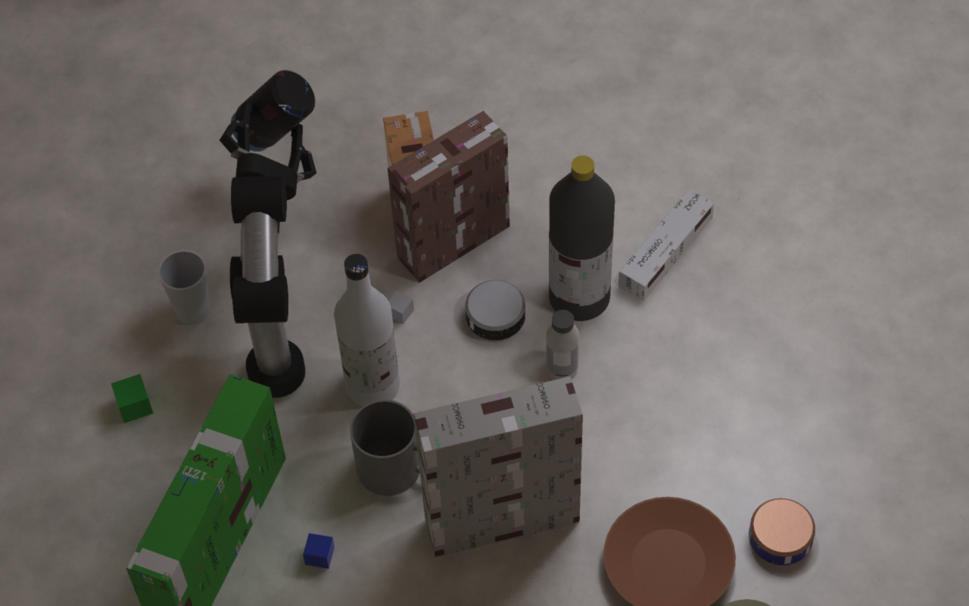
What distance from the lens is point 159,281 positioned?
114.77 inches

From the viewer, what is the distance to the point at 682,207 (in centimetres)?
291.5

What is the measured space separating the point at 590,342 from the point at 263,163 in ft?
1.708

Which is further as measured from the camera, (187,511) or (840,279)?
(840,279)

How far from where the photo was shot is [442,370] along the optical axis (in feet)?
9.254

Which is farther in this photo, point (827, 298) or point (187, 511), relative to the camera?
point (827, 298)

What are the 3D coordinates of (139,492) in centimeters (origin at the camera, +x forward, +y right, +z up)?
(272.8, -46.7, -25.7)

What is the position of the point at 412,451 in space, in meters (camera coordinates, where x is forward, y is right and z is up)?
(2.658, -0.095, -0.197)

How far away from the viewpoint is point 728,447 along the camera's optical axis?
2743 mm

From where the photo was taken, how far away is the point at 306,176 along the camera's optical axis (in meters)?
2.840

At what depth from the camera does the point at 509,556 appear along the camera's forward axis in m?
2.662

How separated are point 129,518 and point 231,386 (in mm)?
264

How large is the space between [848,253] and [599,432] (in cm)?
46.9

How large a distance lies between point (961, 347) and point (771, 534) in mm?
424

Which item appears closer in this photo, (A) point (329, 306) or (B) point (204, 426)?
(B) point (204, 426)

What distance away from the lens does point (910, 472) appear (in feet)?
8.907

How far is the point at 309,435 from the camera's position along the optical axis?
2.769 m
